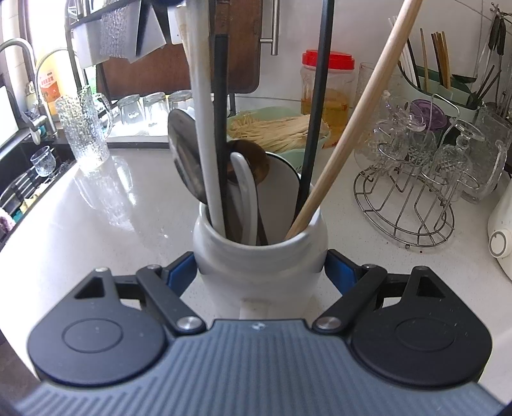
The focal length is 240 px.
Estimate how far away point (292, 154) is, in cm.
28.6
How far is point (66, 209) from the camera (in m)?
0.304
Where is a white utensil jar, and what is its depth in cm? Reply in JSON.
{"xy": [251, 282], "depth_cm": 10.1}
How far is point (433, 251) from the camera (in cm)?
23.8
